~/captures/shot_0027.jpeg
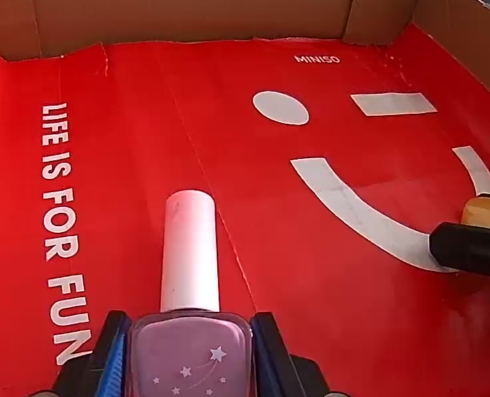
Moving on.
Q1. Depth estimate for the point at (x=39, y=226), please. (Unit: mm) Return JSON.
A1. {"estimate_mm": 143}

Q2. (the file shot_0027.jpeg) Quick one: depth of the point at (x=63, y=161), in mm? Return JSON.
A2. {"estimate_mm": 169}

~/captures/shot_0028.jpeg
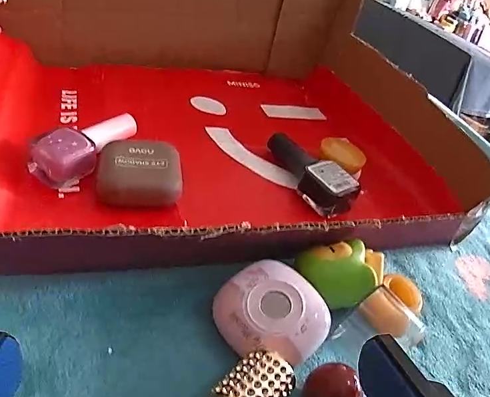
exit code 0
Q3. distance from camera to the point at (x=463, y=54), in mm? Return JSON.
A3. {"estimate_mm": 1130}

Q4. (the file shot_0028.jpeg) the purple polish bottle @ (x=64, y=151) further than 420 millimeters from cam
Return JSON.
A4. {"estimate": false}

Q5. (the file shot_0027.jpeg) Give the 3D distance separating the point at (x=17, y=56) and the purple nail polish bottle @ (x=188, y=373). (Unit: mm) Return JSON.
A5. {"estimate_mm": 217}

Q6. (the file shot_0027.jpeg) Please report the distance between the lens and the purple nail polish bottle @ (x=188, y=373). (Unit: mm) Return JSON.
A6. {"estimate_mm": 97}

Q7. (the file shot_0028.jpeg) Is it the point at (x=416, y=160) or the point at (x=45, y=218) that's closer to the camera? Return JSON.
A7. {"estimate": "point at (x=45, y=218)"}

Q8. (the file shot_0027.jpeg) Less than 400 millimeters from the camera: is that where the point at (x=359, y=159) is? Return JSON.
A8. {"estimate": true}

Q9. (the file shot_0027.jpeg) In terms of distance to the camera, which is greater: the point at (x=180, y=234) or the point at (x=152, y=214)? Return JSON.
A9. {"estimate": "point at (x=152, y=214)"}

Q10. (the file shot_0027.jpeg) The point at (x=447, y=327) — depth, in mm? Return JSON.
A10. {"estimate_mm": 147}

